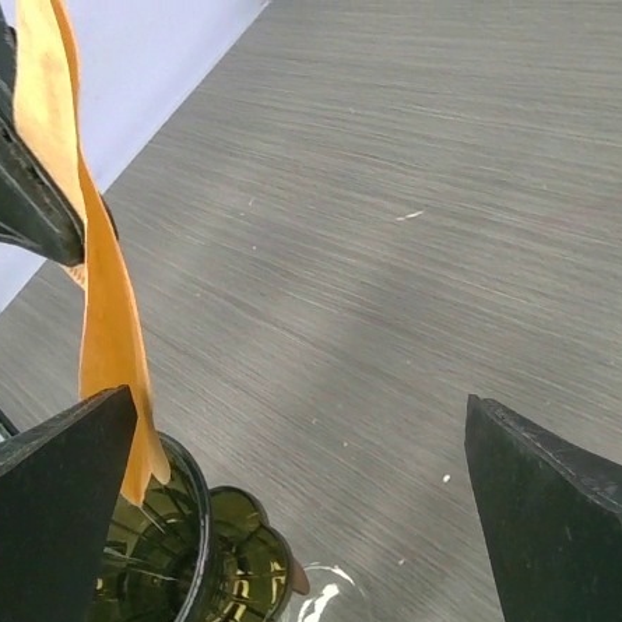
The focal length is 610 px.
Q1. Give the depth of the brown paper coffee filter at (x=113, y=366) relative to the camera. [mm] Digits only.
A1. 158

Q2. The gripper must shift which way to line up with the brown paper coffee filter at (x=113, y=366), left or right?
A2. left

